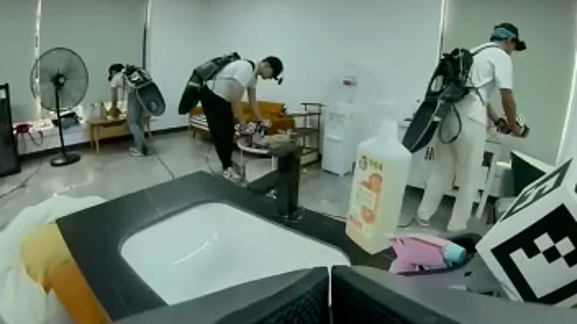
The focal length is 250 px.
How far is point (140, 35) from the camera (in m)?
3.254
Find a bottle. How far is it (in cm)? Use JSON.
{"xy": [382, 161], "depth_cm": 45.5}
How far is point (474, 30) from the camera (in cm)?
233.6
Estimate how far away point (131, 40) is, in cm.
316.4
